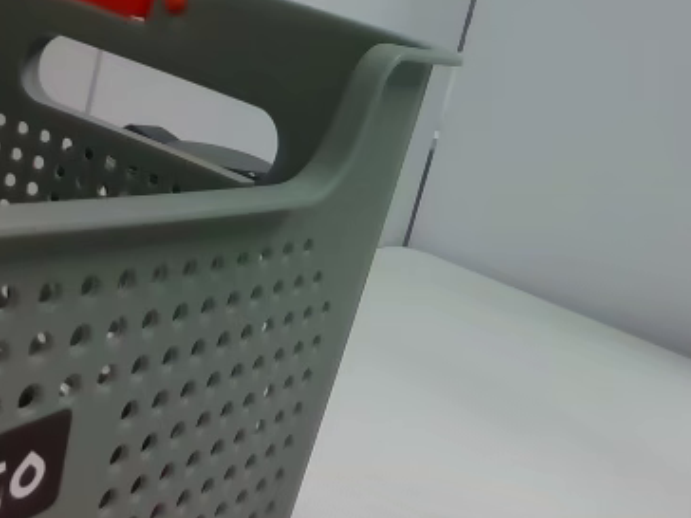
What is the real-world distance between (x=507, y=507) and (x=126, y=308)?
0.324m

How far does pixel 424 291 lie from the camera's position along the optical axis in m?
0.829

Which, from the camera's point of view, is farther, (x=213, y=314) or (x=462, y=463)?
(x=462, y=463)

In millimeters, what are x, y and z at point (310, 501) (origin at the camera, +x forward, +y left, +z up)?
(481, 14, -99)

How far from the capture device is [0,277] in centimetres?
20.2

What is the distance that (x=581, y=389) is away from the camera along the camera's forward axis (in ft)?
2.315

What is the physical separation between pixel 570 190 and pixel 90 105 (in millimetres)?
421

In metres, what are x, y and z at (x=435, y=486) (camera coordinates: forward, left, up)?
(0.524, -0.041, -0.102)

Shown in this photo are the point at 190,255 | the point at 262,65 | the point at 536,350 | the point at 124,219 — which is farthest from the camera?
the point at 536,350

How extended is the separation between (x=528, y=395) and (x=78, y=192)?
33.2cm

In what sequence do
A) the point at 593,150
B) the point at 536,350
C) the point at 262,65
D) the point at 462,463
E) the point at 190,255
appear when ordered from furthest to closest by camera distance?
the point at 593,150
the point at 536,350
the point at 462,463
the point at 262,65
the point at 190,255

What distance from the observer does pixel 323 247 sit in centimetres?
30.3

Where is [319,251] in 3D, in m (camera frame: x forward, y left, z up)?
(0.301, 0.007, 0.002)

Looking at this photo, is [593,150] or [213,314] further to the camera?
[593,150]

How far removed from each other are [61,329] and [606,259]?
0.704 meters

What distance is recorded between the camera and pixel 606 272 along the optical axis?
2.882 feet

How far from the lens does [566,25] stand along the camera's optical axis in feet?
2.852

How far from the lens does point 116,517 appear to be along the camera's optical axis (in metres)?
0.260

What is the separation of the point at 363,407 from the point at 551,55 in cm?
39.7

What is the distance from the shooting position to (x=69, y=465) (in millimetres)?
238

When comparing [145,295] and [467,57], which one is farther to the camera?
[467,57]

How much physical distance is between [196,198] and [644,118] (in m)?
0.671

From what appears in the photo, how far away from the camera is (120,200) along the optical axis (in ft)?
0.723
